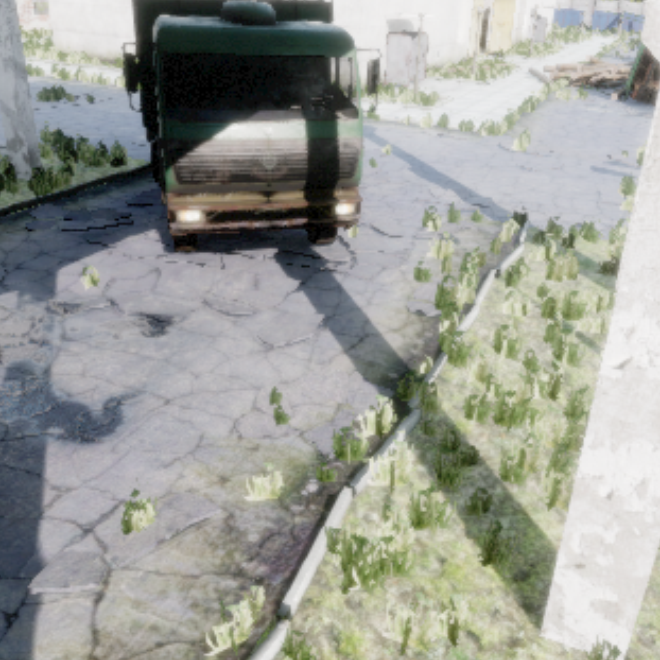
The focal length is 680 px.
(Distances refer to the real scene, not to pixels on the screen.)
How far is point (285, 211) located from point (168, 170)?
1751 mm

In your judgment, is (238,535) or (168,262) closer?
(238,535)

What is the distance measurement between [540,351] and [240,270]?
485 cm

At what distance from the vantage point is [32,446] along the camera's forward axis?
7.10 metres

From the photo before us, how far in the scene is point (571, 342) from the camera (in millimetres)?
8518

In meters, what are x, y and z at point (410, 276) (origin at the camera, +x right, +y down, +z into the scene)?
(1.37, -0.90, 11.14)

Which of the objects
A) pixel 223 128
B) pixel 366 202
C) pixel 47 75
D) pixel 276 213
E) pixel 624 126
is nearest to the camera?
pixel 223 128

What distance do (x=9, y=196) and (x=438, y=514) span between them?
1185 centimetres

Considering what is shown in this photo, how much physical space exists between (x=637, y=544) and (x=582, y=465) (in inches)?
26.3

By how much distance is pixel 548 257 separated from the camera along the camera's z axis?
11.8 m

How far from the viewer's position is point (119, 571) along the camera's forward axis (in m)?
5.69

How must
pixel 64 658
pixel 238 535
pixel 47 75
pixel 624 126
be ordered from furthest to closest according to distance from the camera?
pixel 47 75
pixel 624 126
pixel 238 535
pixel 64 658

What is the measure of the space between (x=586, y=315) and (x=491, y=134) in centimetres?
1342

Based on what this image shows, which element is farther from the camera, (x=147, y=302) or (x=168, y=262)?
(x=168, y=262)

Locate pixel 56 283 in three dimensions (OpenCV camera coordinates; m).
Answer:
(-4.09, -0.73, 10.59)

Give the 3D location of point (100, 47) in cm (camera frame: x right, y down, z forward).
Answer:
(-1089, -1364, 3307)

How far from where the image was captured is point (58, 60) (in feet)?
110

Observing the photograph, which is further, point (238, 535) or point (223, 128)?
point (223, 128)

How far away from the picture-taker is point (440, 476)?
664cm

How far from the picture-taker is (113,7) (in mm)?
31817

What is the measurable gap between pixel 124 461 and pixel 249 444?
122 cm

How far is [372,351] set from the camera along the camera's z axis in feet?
29.3

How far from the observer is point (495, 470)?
6.83 metres
